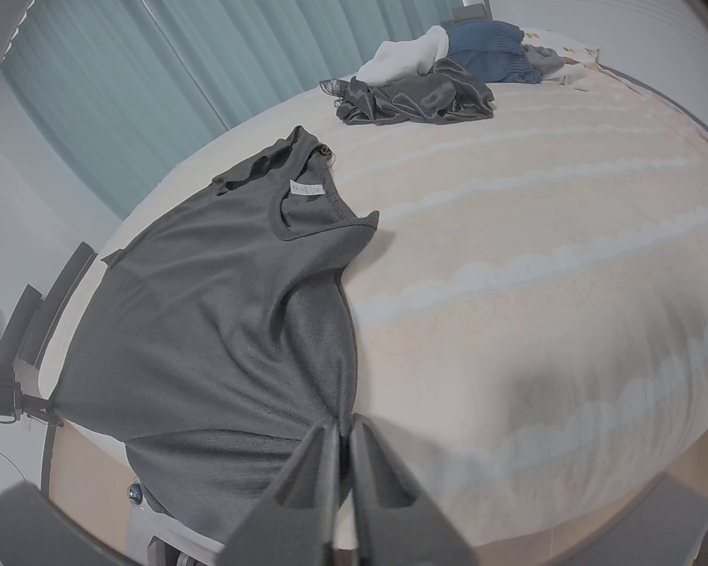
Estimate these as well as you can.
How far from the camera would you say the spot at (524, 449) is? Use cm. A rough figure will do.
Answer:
about 6 centimeters
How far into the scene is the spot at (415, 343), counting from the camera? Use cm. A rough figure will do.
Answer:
about 10 centimeters
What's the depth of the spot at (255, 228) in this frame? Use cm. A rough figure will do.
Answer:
about 20 centimeters
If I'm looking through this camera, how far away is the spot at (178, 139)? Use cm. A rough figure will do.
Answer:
about 130 centimeters
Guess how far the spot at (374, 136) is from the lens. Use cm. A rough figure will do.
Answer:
about 26 centimeters
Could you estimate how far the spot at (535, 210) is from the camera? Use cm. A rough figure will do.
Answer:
about 12 centimeters
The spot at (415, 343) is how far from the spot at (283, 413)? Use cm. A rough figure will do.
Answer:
about 7 centimeters
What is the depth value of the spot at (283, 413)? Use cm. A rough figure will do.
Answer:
about 9 centimeters
